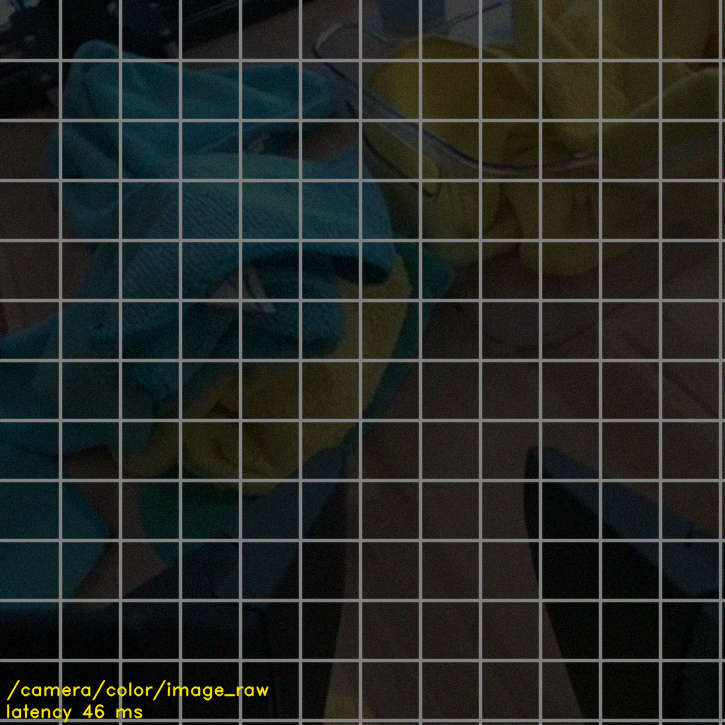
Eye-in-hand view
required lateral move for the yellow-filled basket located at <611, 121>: Right
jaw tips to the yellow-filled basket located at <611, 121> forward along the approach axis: 0.232 m
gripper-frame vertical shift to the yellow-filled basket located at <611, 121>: 0.056 m up
